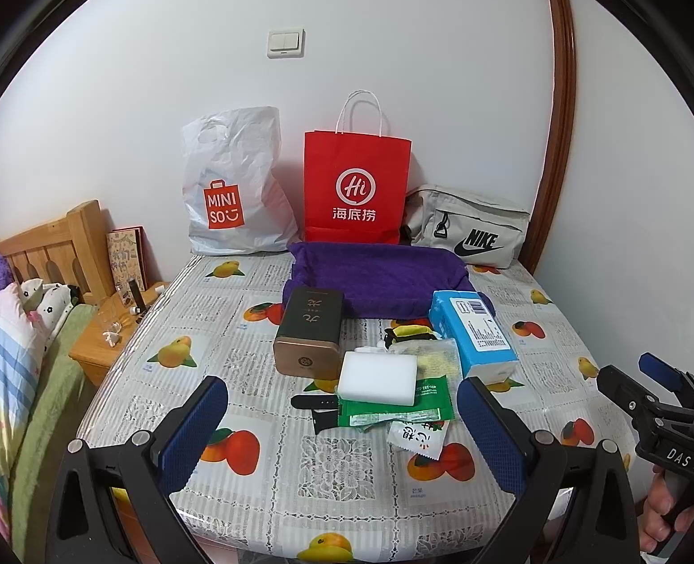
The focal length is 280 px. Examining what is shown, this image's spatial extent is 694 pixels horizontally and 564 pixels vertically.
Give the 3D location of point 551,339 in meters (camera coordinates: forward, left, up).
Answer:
(0.434, -0.414, -0.109)

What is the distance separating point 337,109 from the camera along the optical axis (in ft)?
1.92

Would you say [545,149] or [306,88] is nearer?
[306,88]

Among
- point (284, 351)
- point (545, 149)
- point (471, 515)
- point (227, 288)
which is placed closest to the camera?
point (471, 515)

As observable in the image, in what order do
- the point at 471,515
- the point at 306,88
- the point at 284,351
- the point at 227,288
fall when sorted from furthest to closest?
the point at 306,88
the point at 227,288
the point at 284,351
the point at 471,515

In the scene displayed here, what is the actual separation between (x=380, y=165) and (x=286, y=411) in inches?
19.61

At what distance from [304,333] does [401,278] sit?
29.6 cm

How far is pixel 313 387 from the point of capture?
33.1cm

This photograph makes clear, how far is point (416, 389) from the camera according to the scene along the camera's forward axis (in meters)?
0.28

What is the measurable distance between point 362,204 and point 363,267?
14.3cm

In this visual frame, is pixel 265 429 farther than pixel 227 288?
No

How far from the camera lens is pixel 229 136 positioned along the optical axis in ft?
1.43

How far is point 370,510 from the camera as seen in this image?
20.0cm

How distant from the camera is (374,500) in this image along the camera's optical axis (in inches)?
8.27

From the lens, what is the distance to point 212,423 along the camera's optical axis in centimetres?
8.5

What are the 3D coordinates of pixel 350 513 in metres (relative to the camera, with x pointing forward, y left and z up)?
(0.196, -0.004, -0.223)

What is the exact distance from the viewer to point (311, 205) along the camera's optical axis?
1.980 ft

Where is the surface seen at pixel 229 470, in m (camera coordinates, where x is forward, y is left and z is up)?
(0.220, 0.125, -0.197)

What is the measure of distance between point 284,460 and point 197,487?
104mm

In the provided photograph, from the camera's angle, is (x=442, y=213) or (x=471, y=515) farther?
(x=442, y=213)

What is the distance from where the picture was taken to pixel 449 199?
0.60 m

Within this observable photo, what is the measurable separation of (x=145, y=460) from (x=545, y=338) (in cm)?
59.9

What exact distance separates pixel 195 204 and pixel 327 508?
0.59m
